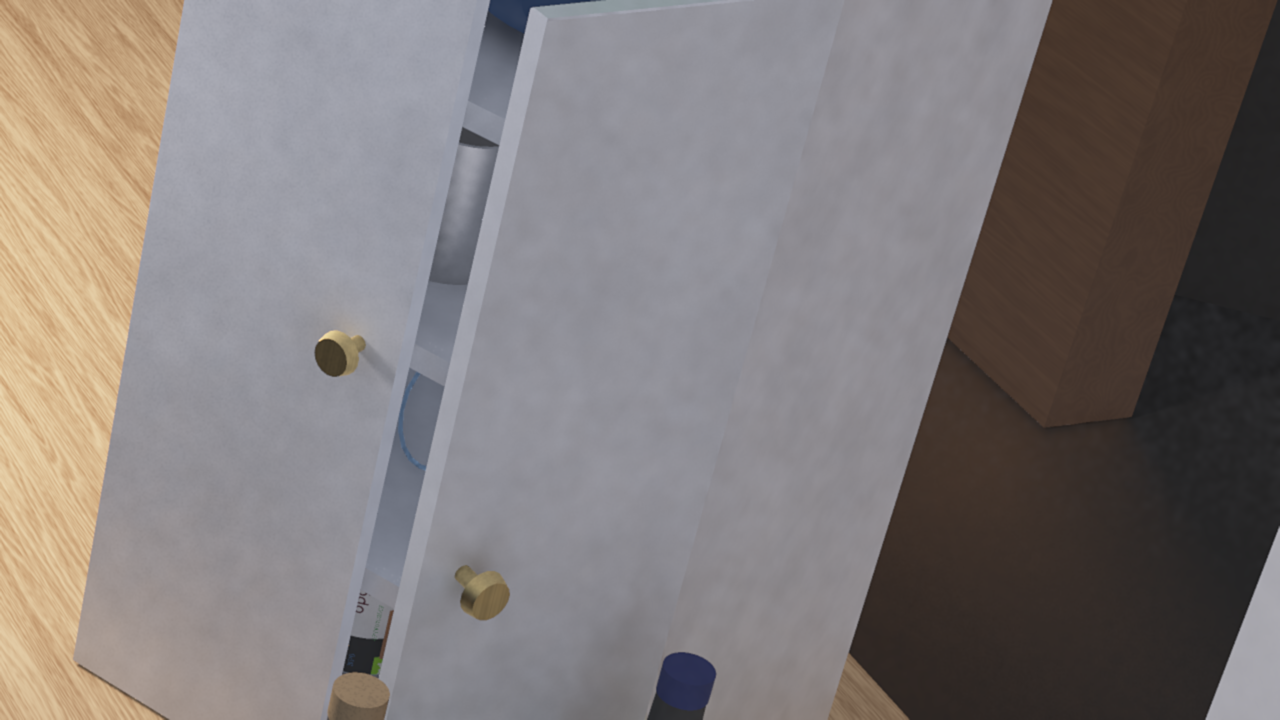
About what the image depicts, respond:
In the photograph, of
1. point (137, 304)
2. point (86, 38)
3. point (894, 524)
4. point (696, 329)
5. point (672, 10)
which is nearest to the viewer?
point (672, 10)

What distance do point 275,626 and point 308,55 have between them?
0.381m

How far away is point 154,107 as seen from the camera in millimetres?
2870

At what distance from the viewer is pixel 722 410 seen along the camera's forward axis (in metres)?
1.805

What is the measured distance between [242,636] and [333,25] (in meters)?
0.423

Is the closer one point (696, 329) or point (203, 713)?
point (696, 329)

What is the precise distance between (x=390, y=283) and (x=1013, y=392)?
7.884 feet

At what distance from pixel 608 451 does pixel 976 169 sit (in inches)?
14.25

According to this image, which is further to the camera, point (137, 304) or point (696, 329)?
point (137, 304)

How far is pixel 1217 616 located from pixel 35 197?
1738 millimetres

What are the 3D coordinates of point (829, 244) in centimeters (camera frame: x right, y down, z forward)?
(10.7, -6.5, 183.9)

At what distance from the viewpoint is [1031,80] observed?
4134 millimetres

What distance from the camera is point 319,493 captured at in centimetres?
198.5

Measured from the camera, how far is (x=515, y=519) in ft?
5.734

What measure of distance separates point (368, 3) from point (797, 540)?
17.29 inches

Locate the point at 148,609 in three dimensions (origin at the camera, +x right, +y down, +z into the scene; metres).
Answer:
(-0.317, 0.161, 2.098)

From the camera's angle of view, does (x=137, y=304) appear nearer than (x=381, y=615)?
Yes

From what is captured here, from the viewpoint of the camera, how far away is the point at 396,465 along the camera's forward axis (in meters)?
2.114

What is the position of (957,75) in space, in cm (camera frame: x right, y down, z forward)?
(18.5, -16.6, 189.3)

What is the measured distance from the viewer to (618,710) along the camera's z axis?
1.895m

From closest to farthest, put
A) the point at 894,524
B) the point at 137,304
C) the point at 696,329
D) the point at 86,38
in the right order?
the point at 696,329
the point at 137,304
the point at 86,38
the point at 894,524

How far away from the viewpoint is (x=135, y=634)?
2.112 meters

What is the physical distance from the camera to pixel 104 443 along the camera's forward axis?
7.839ft
